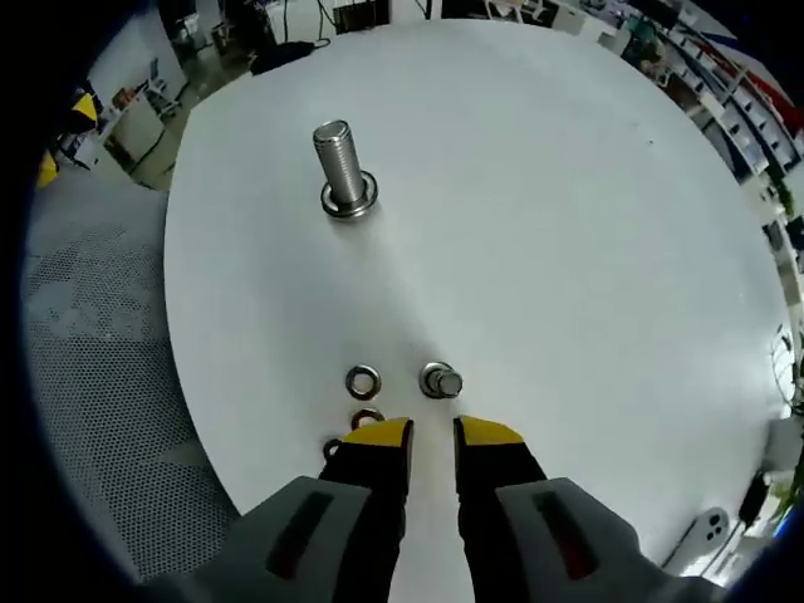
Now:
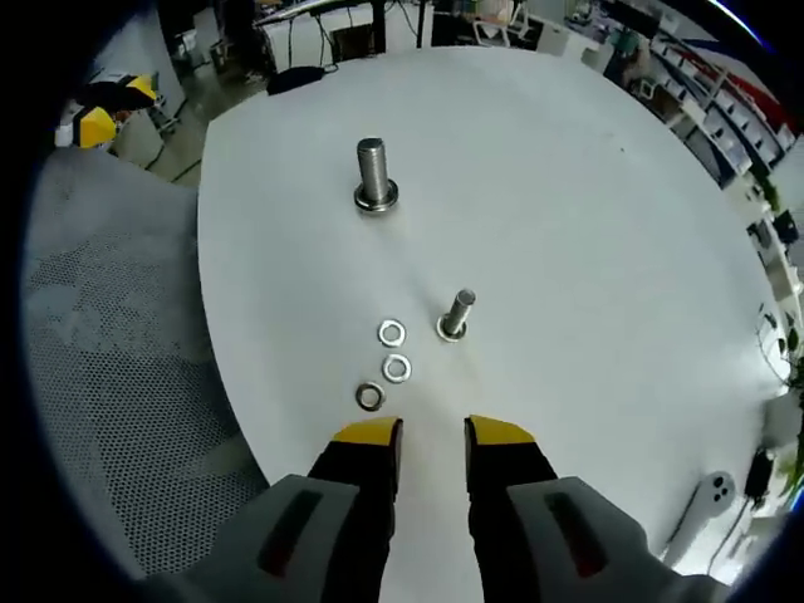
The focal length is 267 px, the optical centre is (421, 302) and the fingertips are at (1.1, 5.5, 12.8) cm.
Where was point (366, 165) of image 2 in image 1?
[329, 159]
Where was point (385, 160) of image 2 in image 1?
[354, 152]
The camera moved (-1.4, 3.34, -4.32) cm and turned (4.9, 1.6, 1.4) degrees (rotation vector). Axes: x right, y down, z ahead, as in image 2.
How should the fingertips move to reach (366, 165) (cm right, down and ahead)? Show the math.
In image 1: (329, 159)
Lens distortion: too large to triangulate
Depth by eye ~ 16.4 cm
Right of the camera ~ -3.8 cm
Down from the camera ~ -9.5 cm
From the fingertips = (right, down, depth) - fingertips = (-3.8, -9.5, 16.4) - (1.1, 5.5, 12.8) = (-4.9, -15.0, 3.6) cm
Would closing now pinch that exact spot? no
